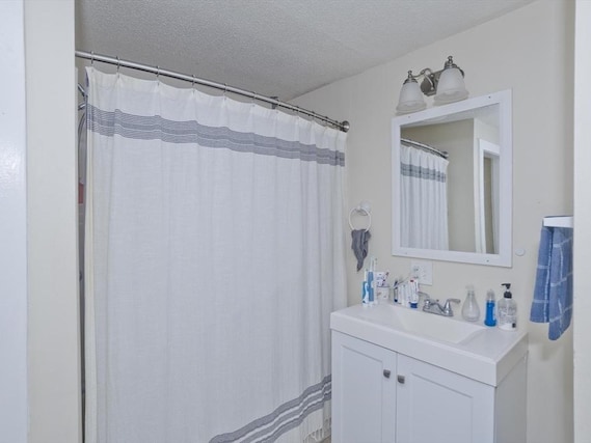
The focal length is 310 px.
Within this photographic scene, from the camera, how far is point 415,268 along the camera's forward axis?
6.02 feet

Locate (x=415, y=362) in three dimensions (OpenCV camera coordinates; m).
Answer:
(0.53, 0.62, 1.36)

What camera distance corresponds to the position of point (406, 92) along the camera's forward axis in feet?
5.57

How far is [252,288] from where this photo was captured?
1683 millimetres

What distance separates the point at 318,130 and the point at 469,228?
42.5 inches

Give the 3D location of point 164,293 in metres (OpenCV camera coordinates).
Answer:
(-0.57, 0.32, 1.40)

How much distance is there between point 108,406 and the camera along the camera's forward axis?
50.9 inches

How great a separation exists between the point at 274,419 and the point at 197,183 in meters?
1.35

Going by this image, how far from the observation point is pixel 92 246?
4.05 ft

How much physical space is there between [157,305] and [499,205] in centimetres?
167

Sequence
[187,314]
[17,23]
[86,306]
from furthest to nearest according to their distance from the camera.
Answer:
[187,314], [86,306], [17,23]

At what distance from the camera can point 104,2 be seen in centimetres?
148

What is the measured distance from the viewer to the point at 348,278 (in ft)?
7.35

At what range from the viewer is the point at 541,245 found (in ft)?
2.81

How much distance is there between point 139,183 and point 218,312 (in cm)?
70

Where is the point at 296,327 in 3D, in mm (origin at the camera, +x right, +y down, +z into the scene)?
(9, 632, 1872)

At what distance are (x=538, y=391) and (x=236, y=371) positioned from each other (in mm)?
1424

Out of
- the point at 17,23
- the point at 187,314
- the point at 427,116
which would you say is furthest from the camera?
the point at 427,116

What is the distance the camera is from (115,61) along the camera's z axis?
4.17 ft

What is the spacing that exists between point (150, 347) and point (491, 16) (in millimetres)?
2216

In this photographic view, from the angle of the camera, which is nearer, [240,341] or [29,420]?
[29,420]

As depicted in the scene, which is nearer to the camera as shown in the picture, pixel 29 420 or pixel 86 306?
pixel 29 420

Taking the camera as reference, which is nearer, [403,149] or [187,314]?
[187,314]
